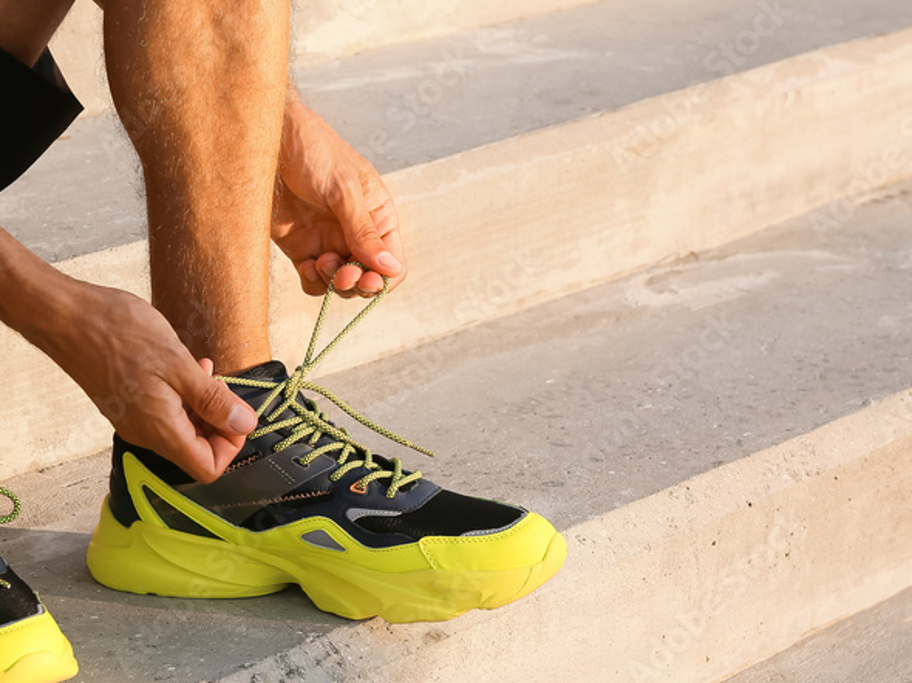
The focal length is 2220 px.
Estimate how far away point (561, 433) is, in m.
1.616
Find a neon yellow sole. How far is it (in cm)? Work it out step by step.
Position in the image: (326, 572)
Endpoints: (85, 558), (554, 572)
Apparent span = √((554 − 85)² + (572 − 558)²) = 469 px
Real span ≈ 28.9 cm
Distance = focal length × real span / apparent span = 2220 × 28.9 / 469 = 136.8 cm
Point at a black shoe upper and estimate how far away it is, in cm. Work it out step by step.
Position in the image: (306, 489)
Endpoints: (115, 458), (520, 516)
Apparent span = √((520 − 115)² + (516 − 458)²) = 409 px
Real span ≈ 25.2 cm
Distance = focal length × real span / apparent span = 2220 × 25.2 / 409 = 136.8 cm
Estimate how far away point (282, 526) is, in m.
1.375
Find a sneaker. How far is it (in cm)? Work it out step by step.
Position in the image: (314, 519)
Endpoints: (110, 492), (564, 552)
Apparent span = √((564 − 110)² + (552 − 492)²) = 458 px
Real span ≈ 28.3 cm
Distance = focal length × real span / apparent span = 2220 × 28.3 / 458 = 137.2 cm
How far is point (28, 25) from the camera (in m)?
1.442
